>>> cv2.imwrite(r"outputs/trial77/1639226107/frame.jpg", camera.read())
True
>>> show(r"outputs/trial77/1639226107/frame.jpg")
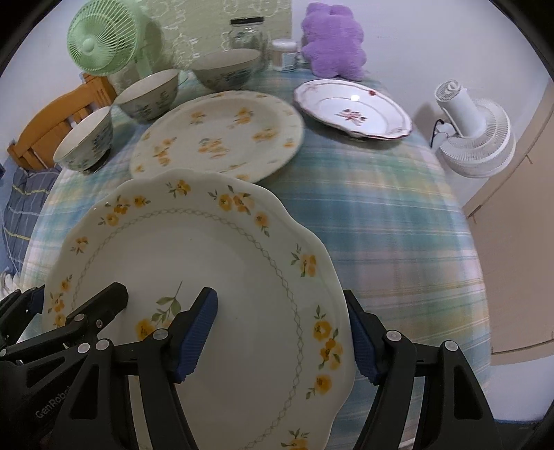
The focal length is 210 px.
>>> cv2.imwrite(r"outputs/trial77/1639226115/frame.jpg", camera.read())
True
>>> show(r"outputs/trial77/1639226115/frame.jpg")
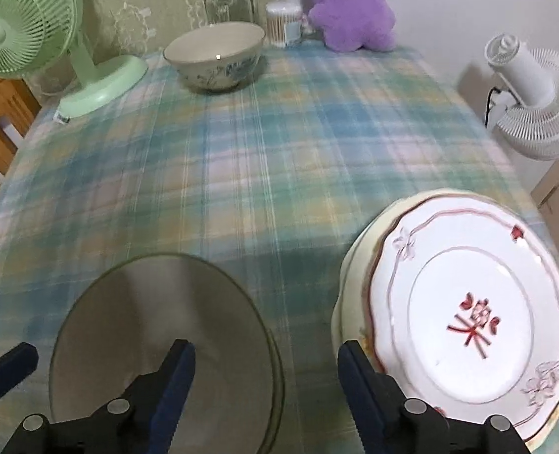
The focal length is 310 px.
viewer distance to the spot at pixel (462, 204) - 7.8 in
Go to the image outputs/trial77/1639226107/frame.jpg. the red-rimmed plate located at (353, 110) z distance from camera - 11.0 in
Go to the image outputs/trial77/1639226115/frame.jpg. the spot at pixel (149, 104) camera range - 14.7 in
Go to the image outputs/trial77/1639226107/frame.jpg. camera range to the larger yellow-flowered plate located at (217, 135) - 9.8 in
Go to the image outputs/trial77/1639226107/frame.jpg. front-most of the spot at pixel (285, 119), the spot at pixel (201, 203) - the spot at pixel (201, 203)
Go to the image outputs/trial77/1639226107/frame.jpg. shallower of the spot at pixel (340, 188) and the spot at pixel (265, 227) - the spot at pixel (265, 227)
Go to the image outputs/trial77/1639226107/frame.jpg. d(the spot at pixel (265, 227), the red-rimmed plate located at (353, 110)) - 11.1 in
